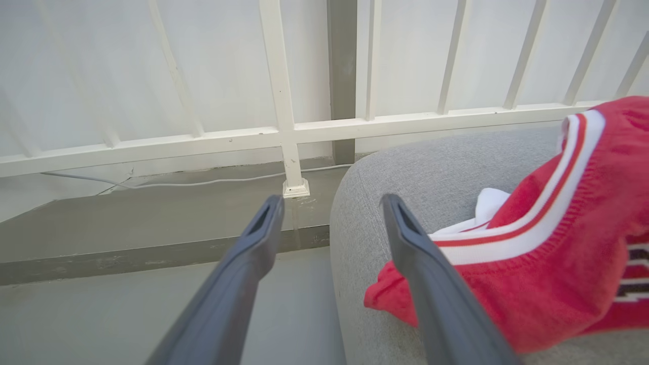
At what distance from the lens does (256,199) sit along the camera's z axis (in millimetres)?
679

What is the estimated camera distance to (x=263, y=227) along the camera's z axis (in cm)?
8.7

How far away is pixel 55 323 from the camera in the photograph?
479mm

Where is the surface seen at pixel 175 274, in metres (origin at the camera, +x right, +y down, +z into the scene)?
(-0.348, 0.220, 0.573)

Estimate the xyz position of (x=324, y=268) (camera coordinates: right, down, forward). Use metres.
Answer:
(0.001, 0.203, 0.568)

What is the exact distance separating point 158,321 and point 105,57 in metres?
0.716

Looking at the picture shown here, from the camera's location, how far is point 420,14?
0.675 meters

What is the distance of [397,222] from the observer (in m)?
0.091

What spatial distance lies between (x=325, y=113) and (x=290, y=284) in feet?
1.869

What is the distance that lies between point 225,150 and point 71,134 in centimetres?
58.4

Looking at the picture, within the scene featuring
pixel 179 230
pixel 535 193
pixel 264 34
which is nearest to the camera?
pixel 535 193

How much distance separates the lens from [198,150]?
1.911ft

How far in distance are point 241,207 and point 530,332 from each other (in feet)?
2.071

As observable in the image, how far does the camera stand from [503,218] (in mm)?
139

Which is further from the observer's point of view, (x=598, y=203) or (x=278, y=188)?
(x=278, y=188)

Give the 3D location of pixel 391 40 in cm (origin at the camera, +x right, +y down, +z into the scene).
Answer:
(19.5, -40.4, 70.7)

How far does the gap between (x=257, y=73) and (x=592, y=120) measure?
76.3 centimetres

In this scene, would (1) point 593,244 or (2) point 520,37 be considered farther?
(2) point 520,37

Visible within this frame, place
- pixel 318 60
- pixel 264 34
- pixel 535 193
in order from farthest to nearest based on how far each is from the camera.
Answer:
pixel 318 60, pixel 264 34, pixel 535 193

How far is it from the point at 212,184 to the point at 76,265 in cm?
36.3

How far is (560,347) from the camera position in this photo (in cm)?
11.8

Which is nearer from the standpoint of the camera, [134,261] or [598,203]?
[598,203]

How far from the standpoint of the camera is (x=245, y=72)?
0.736m
